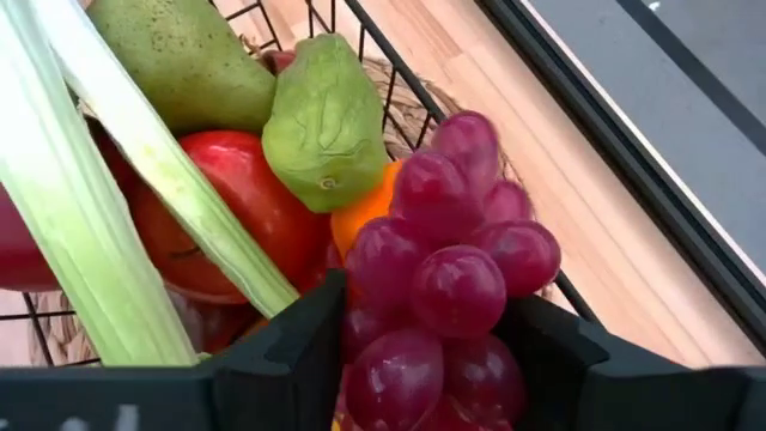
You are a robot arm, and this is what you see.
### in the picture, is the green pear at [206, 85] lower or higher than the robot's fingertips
In the picture, the green pear at [206, 85] appears higher than the robot's fingertips.

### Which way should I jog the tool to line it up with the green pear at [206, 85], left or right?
Pretty sure it's left.

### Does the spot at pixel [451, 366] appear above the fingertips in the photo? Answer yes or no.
No.

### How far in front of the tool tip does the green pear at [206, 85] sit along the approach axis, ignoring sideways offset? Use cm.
Roughly 7.9 centimetres.

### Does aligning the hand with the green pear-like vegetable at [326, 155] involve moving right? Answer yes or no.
no

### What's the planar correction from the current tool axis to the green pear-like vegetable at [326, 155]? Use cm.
It's 2.8 centimetres left and 3.1 centimetres up.

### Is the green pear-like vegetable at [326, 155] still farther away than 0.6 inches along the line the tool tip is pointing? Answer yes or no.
yes

